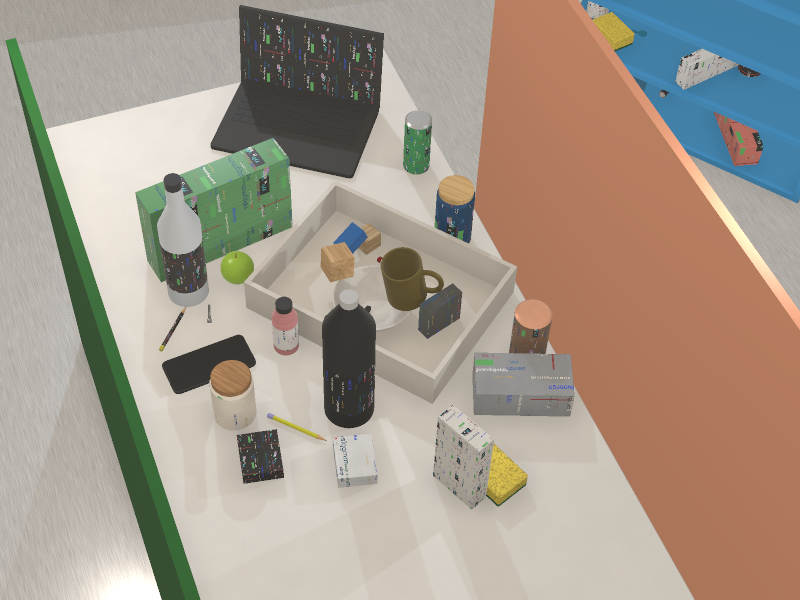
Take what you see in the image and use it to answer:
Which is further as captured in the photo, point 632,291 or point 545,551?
point 632,291

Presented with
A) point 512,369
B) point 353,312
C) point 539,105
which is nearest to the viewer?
point 353,312

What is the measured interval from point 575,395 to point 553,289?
76.8 centimetres

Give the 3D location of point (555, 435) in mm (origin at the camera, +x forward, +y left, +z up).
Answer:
(2435, -270, -235)

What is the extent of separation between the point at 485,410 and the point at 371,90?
2.591ft

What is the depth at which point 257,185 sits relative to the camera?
2575 mm

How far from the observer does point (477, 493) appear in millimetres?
2309

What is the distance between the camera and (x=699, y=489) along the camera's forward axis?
9.078 ft

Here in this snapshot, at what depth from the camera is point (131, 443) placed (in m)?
2.25

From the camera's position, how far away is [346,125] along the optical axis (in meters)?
2.88

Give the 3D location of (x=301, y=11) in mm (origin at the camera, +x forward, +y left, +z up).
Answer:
(4216, 296, 868)

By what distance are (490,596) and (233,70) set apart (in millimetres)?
2223

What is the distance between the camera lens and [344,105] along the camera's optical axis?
2.91 m

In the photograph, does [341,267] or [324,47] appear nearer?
[341,267]

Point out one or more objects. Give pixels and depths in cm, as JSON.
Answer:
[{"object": "box", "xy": [462, 456], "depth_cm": 225.1}, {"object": "cube", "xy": [371, 239], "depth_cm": 265.2}]

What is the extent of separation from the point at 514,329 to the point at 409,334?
20.6 cm

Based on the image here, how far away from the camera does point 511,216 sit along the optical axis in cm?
336.4

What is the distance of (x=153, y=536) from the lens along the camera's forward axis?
245.2cm
